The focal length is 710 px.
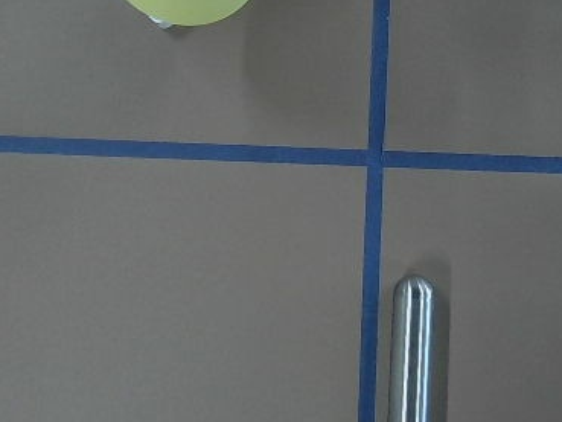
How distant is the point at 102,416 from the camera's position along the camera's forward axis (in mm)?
398

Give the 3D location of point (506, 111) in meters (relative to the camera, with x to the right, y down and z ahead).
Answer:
(0.123, -0.054, 0.378)

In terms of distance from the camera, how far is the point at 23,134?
1.320 ft

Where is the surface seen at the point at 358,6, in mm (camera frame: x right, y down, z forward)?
(43, -112, 385)

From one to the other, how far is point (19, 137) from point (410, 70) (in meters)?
0.217

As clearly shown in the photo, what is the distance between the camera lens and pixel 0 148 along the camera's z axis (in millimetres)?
403

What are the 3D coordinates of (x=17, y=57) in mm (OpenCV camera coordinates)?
(-143, -84, 403)

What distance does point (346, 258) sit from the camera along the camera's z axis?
386 mm

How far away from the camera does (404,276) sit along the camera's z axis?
382 mm

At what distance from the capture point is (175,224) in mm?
395

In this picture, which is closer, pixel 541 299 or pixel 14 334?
pixel 541 299

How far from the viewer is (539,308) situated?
0.376 meters

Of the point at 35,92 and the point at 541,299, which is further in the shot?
the point at 35,92

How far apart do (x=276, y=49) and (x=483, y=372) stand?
21.0 cm

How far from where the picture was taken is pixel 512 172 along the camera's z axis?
37.8 cm

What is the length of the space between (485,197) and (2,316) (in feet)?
0.890

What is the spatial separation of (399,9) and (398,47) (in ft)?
0.069

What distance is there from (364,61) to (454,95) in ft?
0.172

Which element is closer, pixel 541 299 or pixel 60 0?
pixel 541 299

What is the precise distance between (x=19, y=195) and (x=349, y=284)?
18.6 cm

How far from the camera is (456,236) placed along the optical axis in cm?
38.0
